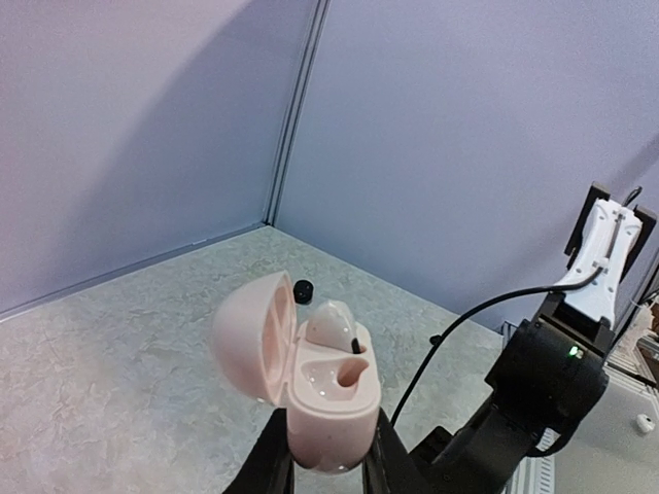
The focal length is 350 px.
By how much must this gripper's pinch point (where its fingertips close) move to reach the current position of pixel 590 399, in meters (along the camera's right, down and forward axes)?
(0.180, 0.055, 0.084)

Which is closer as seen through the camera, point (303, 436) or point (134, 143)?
point (303, 436)

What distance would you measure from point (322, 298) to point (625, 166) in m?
0.76

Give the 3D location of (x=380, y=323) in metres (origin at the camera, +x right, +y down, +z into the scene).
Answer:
(0.108, 0.164, 0.689)

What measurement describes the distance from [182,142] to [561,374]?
718 mm

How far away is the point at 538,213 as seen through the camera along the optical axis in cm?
71.5

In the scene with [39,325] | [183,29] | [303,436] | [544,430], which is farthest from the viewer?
[183,29]

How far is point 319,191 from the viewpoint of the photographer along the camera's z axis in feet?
3.20

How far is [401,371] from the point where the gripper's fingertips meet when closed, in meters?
0.52

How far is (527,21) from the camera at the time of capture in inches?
23.90

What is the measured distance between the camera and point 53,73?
0.36 meters

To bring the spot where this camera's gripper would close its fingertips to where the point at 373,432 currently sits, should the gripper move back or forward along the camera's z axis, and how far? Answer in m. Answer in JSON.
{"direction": "back", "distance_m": 0.024}

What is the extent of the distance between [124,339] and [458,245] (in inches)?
29.34

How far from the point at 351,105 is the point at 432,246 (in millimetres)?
420

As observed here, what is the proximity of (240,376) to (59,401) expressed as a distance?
1.444 ft

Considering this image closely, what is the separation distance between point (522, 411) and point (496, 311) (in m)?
0.67

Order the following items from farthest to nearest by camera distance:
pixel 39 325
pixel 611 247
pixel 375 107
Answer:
pixel 375 107, pixel 39 325, pixel 611 247

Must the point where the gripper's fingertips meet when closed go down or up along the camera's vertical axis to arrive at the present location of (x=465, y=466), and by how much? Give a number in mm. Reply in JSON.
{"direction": "down", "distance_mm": 89}

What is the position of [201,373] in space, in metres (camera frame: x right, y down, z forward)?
(-0.178, 0.186, 0.454)

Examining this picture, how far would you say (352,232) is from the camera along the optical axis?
0.96m

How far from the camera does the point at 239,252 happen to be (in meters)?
0.81

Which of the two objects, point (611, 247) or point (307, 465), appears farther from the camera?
point (611, 247)

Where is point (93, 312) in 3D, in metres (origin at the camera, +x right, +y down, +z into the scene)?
(-0.385, 0.116, 0.484)

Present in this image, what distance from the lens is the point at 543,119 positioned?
65.9cm

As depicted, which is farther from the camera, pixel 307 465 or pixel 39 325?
pixel 39 325

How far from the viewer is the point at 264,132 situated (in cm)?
88.5

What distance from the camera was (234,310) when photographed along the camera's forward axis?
0.08 m
